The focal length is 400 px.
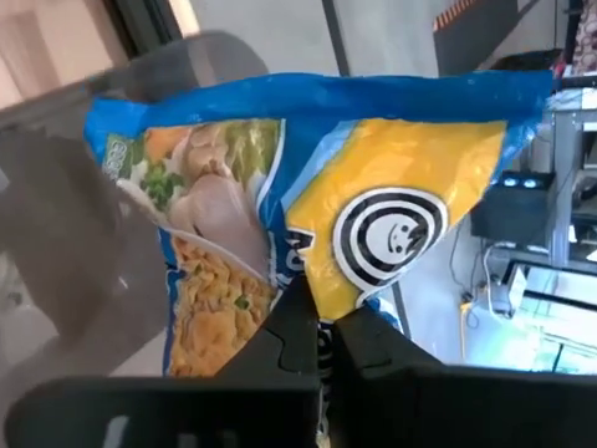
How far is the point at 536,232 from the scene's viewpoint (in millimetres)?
2672

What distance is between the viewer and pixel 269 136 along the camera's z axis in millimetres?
100

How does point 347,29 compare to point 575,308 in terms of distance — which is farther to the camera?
point 575,308

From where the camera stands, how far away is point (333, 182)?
89 millimetres

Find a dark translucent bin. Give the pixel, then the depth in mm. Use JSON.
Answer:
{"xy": [3, 237], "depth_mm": 148}

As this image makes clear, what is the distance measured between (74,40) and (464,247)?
9.815ft

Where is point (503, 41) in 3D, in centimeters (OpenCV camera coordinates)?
(140.7, -126.0, 286.8)

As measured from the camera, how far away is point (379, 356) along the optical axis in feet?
0.210

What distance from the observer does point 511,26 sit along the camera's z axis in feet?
9.761

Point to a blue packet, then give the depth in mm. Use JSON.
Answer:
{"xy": [276, 212], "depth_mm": 94}

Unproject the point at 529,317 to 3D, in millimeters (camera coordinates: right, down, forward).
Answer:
(2022, 828, 3655)

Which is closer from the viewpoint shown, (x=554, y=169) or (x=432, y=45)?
(x=432, y=45)

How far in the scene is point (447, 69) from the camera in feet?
7.333

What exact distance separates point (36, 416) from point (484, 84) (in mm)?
96

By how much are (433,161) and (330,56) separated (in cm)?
156.2

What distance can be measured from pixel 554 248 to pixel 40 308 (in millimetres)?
3226

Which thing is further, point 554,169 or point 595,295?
point 595,295

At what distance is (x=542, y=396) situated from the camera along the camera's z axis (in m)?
0.036

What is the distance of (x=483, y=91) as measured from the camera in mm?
89
